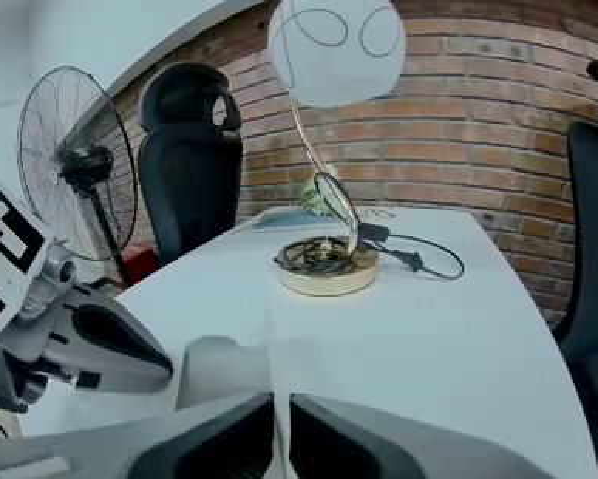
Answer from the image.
Taking depth into account, point (475, 99) and point (365, 272) are 61.8 centimetres apart.
Of the pair point (365, 272) and point (475, 99), the one farther out is point (475, 99).
The depth offset of point (231, 113) relative to point (303, 371) is 36.9 centimetres.
From the viewpoint, point (84, 272) is farther than point (269, 400) by approximately 182.6 centimetres.
The z-distance from the camera to point (417, 149) is 63.0 centimetres.
Straight-line distance, point (269, 400) to point (231, 113): 62.0 centimetres.
